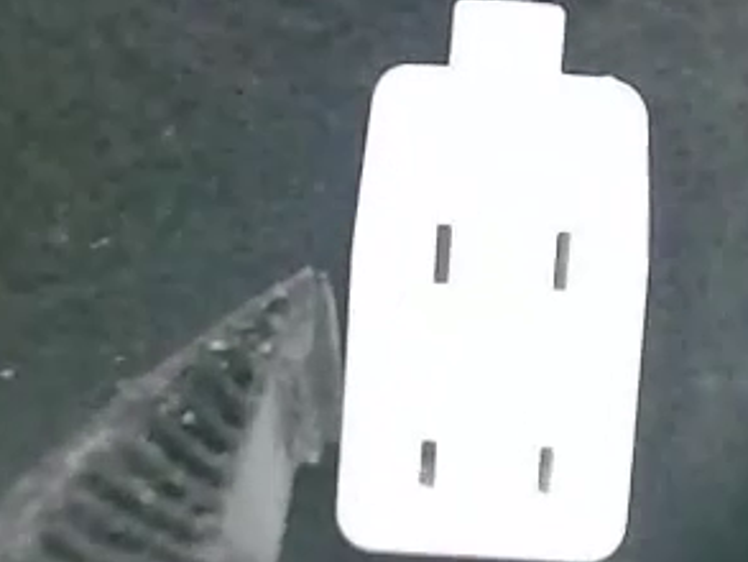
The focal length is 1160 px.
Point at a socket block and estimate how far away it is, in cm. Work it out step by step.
Pixel: (493, 305)
Endpoints: (481, 559), (515, 3)
Span in pixels = √((515 − 481)² + (559 − 3)²) = 557 px
Real span ≈ 6.0 cm
Distance = focal length × real span / span in pixels = 1160 × 6.0 / 557 = 12.5 cm
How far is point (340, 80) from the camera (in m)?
0.130
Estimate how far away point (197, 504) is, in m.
0.096
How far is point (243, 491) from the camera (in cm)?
10.1
